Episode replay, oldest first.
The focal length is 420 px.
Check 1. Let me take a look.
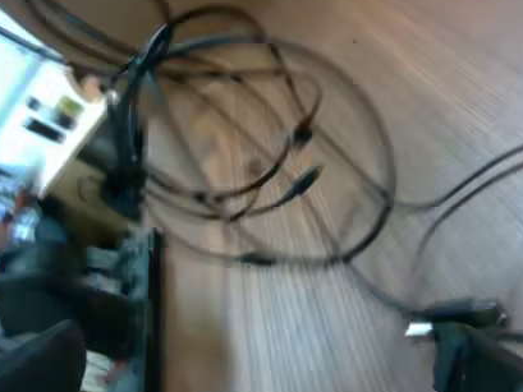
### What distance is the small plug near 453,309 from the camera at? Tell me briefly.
9.3 inches.

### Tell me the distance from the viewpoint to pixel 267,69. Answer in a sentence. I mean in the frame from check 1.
It's about 22.3 inches away.

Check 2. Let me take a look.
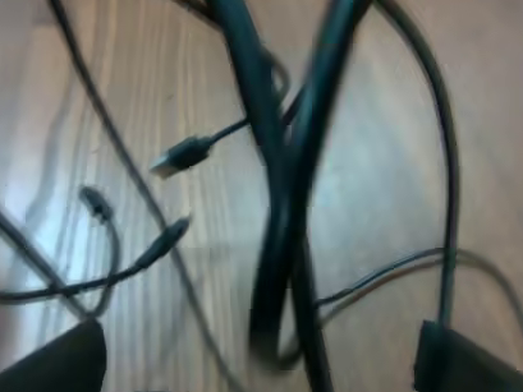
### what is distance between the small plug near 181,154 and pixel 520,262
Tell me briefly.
Close to 8.5 inches.

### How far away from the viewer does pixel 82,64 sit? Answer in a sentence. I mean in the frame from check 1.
The camera is 31.5 inches from pixel 82,64.

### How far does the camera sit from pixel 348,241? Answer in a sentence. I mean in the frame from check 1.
Pixel 348,241 sits about 12.5 inches away.

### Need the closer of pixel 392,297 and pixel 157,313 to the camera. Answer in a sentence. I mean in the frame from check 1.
Pixel 392,297 is nearer the lens.

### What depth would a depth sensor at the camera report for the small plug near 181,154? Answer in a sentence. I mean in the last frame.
That's 11.3 inches.

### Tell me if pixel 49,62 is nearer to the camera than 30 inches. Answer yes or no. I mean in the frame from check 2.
yes

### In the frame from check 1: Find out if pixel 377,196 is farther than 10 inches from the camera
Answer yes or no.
yes

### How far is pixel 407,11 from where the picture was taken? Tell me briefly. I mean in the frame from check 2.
Somewhere near 13.3 inches.

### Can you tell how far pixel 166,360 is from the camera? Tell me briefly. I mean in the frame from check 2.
8.7 inches, roughly.

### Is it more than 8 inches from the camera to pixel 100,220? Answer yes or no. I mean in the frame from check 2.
yes

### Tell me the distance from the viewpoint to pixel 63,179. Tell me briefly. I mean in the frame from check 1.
Close to 96.2 inches.

